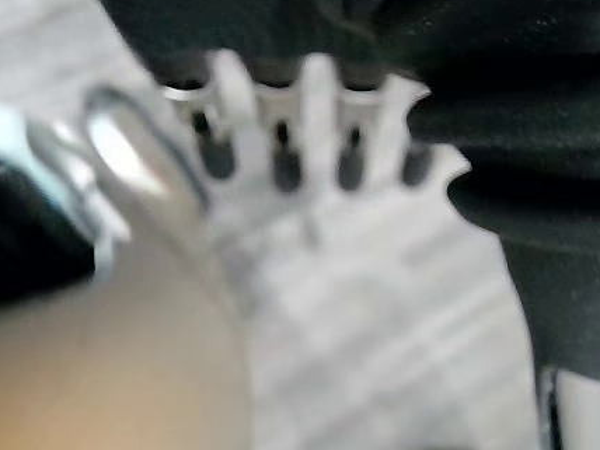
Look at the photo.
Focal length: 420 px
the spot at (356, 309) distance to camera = 59.2 cm
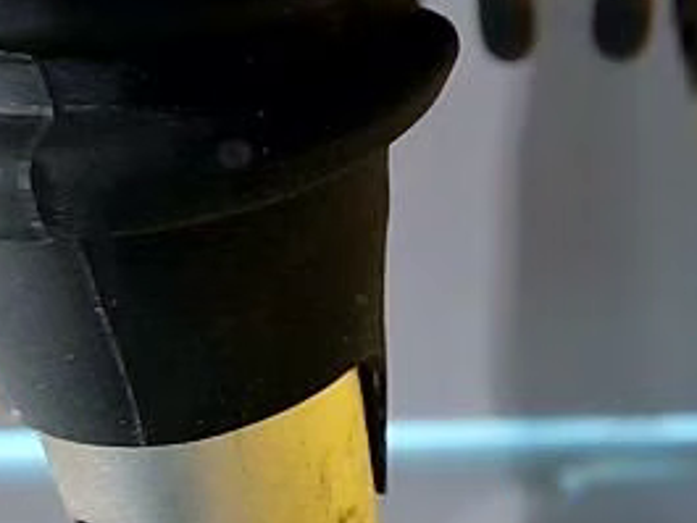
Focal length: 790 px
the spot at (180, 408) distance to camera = 8.3 cm
